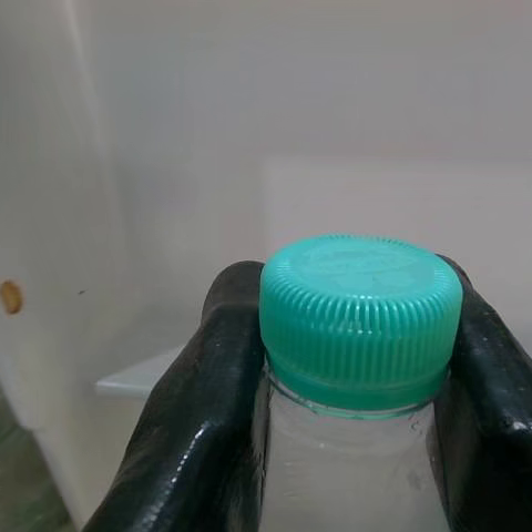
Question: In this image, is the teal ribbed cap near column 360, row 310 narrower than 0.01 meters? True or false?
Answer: False

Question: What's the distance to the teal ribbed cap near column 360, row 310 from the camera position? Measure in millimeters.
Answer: ~59 millimeters

